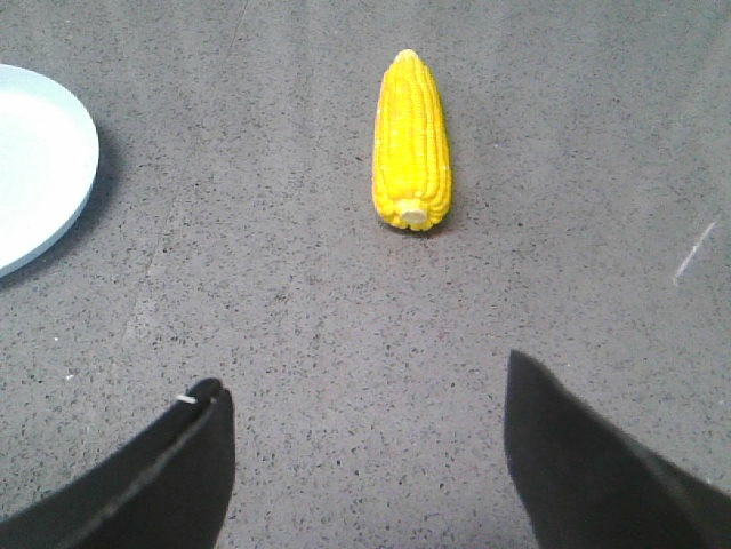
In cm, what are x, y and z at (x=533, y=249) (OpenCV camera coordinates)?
(11.2, -0.7, 36.8)

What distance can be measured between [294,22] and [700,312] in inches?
16.33

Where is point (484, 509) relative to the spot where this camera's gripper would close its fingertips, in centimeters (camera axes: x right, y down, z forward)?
(5.5, 8.6, 15.2)

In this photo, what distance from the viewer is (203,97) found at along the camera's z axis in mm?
456

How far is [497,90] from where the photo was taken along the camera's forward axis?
18.70 inches

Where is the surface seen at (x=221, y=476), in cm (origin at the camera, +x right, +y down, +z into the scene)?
(-2.6, 4.0, 10.6)

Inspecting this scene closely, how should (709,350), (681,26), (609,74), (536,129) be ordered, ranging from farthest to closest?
(681,26)
(609,74)
(536,129)
(709,350)

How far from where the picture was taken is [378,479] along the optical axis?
0.28 meters

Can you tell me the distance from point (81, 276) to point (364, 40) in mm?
323

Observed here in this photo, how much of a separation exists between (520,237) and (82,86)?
1.196 ft

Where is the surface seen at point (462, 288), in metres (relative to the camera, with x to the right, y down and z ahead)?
(0.062, 0.017, 0.347)

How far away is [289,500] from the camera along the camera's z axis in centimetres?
26.8

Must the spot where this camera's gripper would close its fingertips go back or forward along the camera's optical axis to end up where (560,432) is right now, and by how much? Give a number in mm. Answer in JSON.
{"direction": "back", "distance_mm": 26}

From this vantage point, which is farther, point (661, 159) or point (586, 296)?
point (661, 159)

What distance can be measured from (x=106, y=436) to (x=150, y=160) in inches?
8.04

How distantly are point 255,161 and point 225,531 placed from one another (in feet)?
0.81

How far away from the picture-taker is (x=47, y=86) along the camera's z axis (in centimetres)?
41.9

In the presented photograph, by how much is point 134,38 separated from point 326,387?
14.99 inches

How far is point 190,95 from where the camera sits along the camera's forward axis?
18.00 inches

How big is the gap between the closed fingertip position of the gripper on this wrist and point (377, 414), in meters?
0.18

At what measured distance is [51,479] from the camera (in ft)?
0.89

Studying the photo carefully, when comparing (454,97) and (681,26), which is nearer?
(454,97)

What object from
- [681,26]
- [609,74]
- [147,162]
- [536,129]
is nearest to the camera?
[147,162]

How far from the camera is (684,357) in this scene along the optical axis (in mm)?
323

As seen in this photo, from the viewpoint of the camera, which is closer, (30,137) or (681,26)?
(30,137)

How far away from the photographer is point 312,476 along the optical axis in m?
0.28

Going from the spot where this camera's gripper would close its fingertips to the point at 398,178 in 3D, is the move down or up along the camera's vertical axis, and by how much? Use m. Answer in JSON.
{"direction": "up", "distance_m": 0.083}
